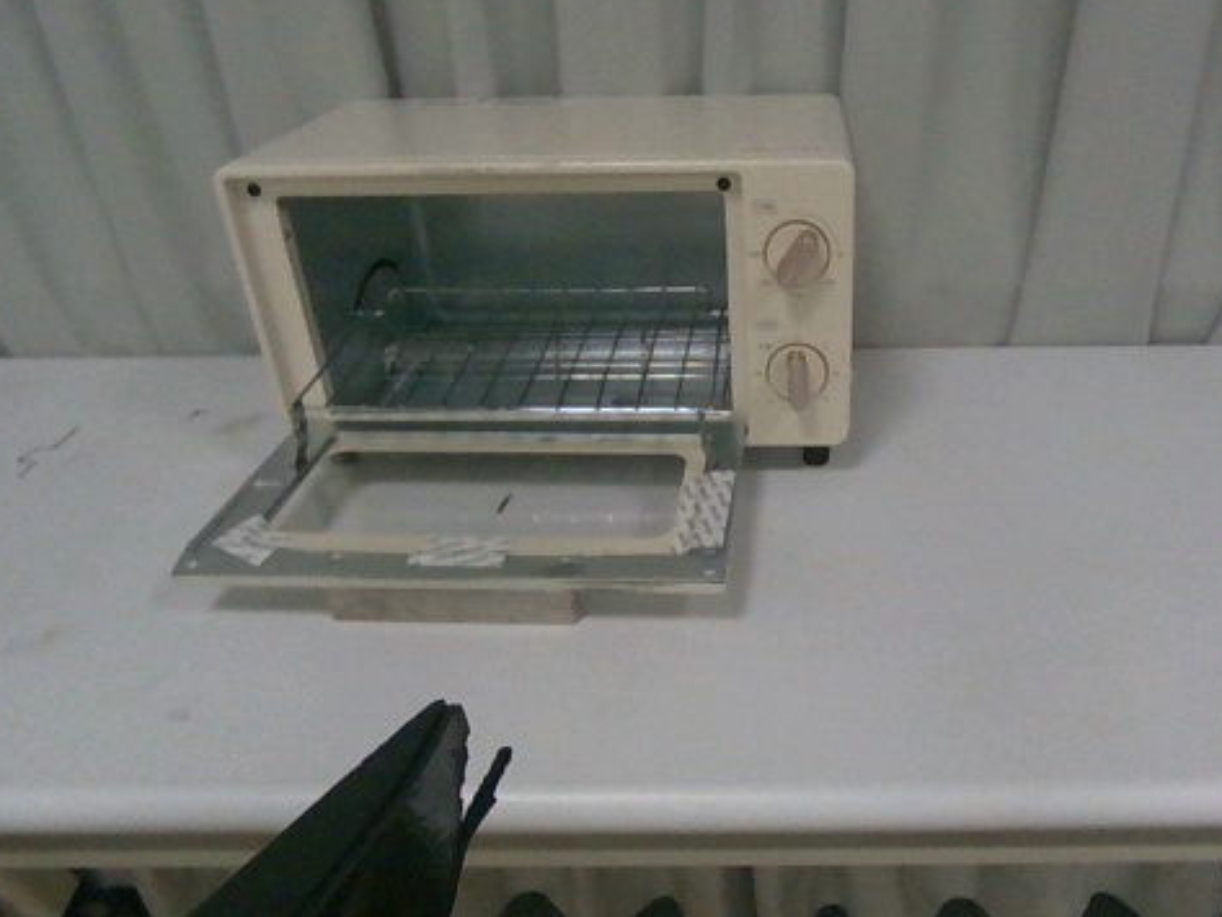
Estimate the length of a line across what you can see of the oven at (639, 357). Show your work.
Real size ~ 36.7 cm
Opposite edges: (264, 357), (848, 357)
Apparent size = 848 - 264 = 584 px
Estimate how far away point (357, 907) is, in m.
0.078
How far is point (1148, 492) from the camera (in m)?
0.652
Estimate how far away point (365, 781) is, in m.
0.084
